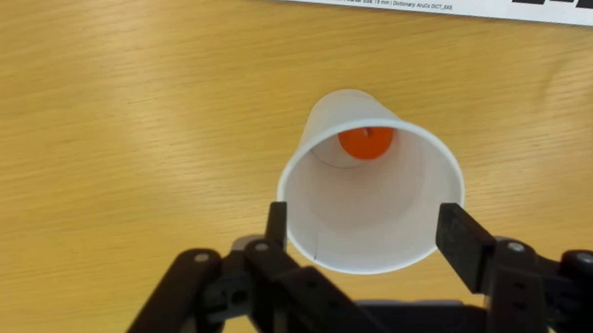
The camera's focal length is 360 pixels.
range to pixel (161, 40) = 24 cm.
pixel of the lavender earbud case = Lavender earbud case not found.
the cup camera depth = 22 cm.
